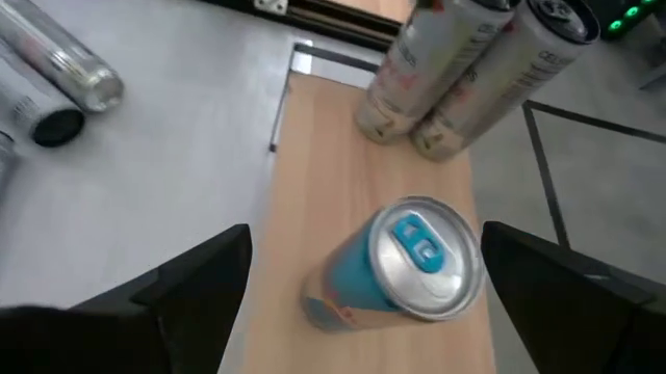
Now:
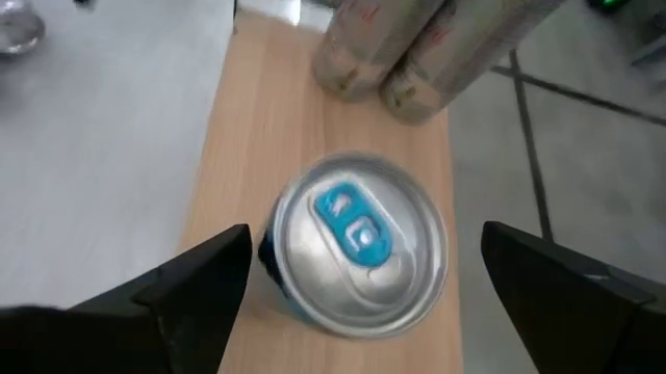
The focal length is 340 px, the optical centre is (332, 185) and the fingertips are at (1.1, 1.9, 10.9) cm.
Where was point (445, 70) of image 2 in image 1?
[468, 121]
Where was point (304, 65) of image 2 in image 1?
[347, 117]
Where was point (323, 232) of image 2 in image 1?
[400, 249]
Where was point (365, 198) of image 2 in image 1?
[425, 227]
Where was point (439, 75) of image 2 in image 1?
[462, 125]
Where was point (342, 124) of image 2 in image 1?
[380, 164]
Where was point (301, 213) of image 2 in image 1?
[384, 236]
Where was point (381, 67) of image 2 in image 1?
[413, 118]
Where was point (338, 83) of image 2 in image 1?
[377, 131]
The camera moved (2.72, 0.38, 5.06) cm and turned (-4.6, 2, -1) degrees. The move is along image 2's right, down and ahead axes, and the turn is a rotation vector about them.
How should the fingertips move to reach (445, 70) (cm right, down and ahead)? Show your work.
In image 1: (468, 121)
Lens distortion: small
Without the rotation = (468, 121) rotated by (4.6, -2, 1) degrees = (458, 96)
Shift in y = 96 − 70 = 26 px
Pixels from centre = 96 − 185 = -89 px
Depth = (focal length × move down − pixels from centre × move ahead) / shift = (340 × 0.38 − (-89) × 5.06) / 26 = (129.2 − (-450.34)) / 26 = 579.54 / 26 = 22.3 cm
Right of the camera ≈ 7.5 cm
Down from the camera ≈ -7.7 cm
From the fingertips = (right, down, depth) − fingertips = (7.5, -7.7, 22.3) − (1.1, 1.9, 10.9) = (6.4, -9.6, 11.4) cm
Between the fingers? no
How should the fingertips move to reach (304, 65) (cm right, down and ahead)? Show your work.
In image 1: (347, 117)
Lens distortion: small
Without the rotation = (347, 117) rotated by (4.6, -2, 1) degrees = (337, 88)
Shift in x = 337 − 304 = 33 px
Pixels from centre = 337 − 332 = 5 px
Depth = (focal length × move right − pixels from centre × move ahead) / shift = (340 × 2.72 − 5 × 5.06) / 33 = (924.8 − 25.3) / 33 = 899.5 / 33 = 27.3 cm
Right of the camera = (x − centre x) × depth / focal length = (304 − 332) × 27.3 / 340 = -2.2 cm
Down from the camera = (y − centre y) × depth / focal length = (65 − 185) × 27.3 / 340 = -9.6 cm
From the fingertips = (right, down, depth) − fingertips = (-2.2, -9.6, 27.3) − (1.1, 1.9, 10.9) = (-3.3, -11.5, 16.4) cm
Between the fingers? no
